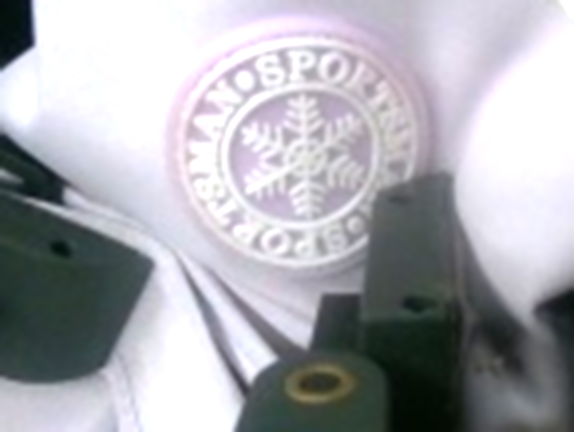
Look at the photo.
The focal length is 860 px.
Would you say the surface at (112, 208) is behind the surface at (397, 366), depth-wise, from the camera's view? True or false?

true

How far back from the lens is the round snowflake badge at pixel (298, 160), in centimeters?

Approximately 9.5 cm.

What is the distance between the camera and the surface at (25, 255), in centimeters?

About 10.5 cm.

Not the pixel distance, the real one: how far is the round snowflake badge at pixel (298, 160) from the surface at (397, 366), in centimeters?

About 3.0 cm.

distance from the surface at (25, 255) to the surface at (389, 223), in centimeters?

4.4 cm or so.

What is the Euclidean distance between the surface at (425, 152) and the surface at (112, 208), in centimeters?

4.1 cm or so.

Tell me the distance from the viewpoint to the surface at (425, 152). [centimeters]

Roughly 9.5 cm.

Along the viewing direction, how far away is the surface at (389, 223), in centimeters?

I'd estimate 8.9 cm.

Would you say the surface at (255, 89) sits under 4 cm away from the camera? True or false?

false

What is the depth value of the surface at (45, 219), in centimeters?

Close to 10.2 cm.

